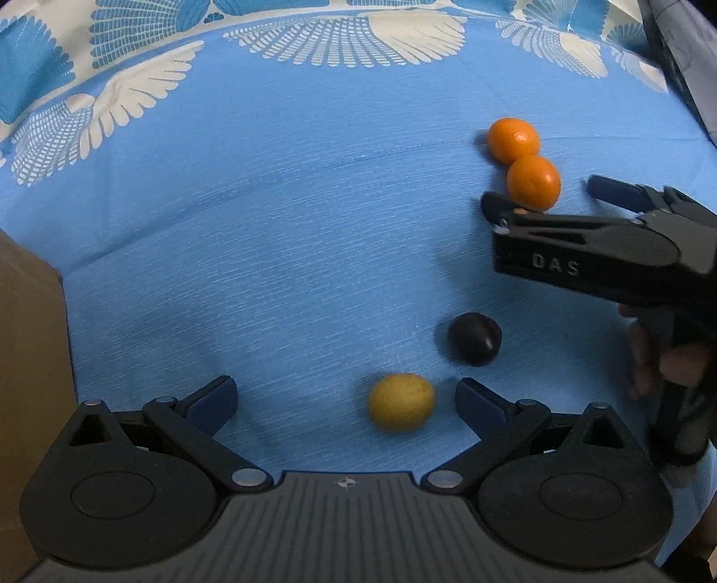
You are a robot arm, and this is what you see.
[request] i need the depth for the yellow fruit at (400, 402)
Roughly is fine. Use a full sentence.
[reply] The estimated depth of the yellow fruit at (400, 402) from the camera is 128 mm.
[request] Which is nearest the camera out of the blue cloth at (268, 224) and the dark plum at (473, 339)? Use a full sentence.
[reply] Looking at the blue cloth at (268, 224) and the dark plum at (473, 339), what sits nearer the lens is the dark plum.
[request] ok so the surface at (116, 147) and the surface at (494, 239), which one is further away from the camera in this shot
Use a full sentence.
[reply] Out of the surface at (116, 147) and the surface at (494, 239), the one further from the camera is the surface at (116, 147).
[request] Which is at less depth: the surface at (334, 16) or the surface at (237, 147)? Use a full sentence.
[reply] From the camera's viewpoint, the closer of the surface at (334, 16) and the surface at (237, 147) is the surface at (237, 147).
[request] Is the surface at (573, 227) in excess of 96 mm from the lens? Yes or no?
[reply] yes
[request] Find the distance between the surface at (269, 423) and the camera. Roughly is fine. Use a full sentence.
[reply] The estimated depth of the surface at (269, 423) from the camera is 139 mm.
